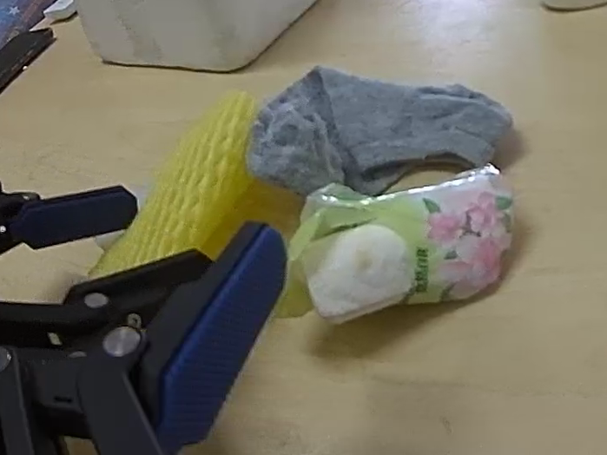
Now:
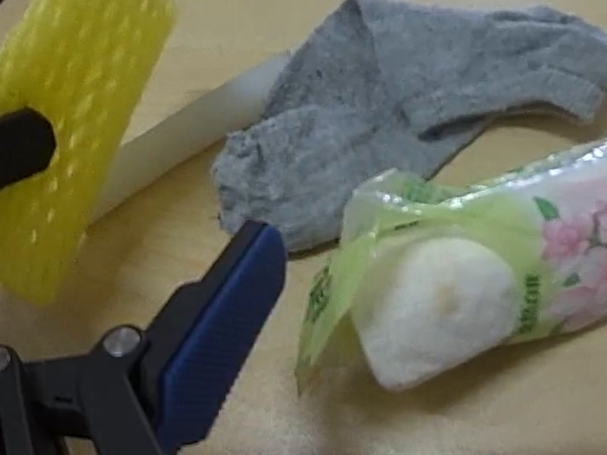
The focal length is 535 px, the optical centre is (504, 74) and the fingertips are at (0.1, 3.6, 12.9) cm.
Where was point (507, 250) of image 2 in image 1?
[403, 230]
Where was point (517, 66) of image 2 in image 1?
[433, 127]
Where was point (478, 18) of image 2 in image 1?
[409, 91]
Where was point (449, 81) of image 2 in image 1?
[384, 135]
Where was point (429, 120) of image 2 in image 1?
[368, 162]
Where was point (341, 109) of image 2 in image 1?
[304, 152]
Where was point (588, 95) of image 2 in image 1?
[482, 149]
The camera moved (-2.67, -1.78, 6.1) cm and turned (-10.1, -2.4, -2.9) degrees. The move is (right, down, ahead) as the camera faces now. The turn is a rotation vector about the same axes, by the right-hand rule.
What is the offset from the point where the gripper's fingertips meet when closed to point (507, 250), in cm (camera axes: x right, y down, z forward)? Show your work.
Match in image 1: (403, 230)
Lens distortion: small
With the camera's turn undone = (403, 230) rotated by (10.1, 2.4, 2.9) degrees = (424, 127)
Shift in y = 127 - 250 = -123 px
Pixels from centre = 127 - 74 = 53 px
Depth = (focal length * move down - pixels from centre * move ahead) / shift = (535 * (-1.78) - 53 * 6.1) / (-123) = (-952.3 - 323.3) / (-123) = -1275.6 / (-123) = 10.4 cm
Right of the camera ~ 0.1 cm
Down from the camera ~ 3.6 cm
From the fingertips = (right, down, depth) - fingertips = (0.1, 3.6, 10.4) - (0.1, 3.6, 12.9) = (0.0, 0.0, -2.5) cm
Would closing now pinch that exact spot? yes
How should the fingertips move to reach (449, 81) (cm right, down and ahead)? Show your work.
Match in image 1: (384, 135)
Lens distortion: too large to triangulate
Estimated depth ~ 16.7 cm
Right of the camera = (x - centre x) * depth / focal length = (449 - 504) * 16.7 / 535 = -1.7 cm
Down from the camera = (y - centre y) * depth / focal length = (81 - 74) * 16.7 / 535 = 0.2 cm
From the fingertips = (right, down, depth) - fingertips = (-1.7, 0.2, 16.7) - (0.1, 3.6, 12.9) = (-1.8, -3.4, 3.8) cm
Would closing now pinch that exact spot? no
